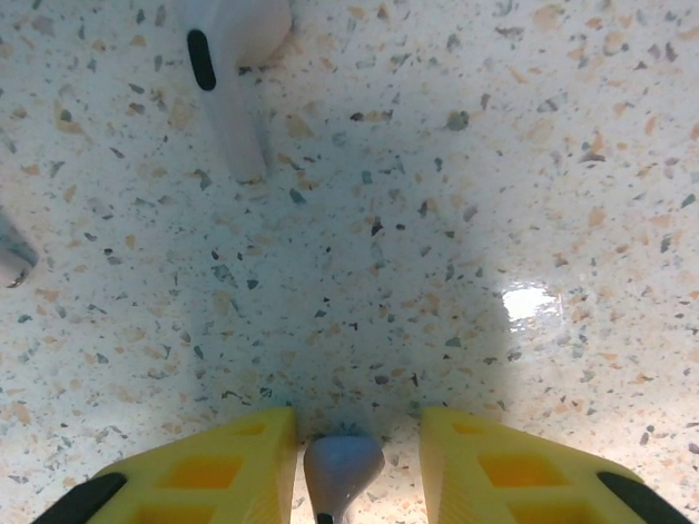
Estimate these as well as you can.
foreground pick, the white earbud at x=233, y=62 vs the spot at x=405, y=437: white earbud at x=233, y=62
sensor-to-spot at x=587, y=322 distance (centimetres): 8
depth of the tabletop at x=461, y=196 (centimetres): 8
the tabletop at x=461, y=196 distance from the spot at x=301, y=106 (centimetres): 3
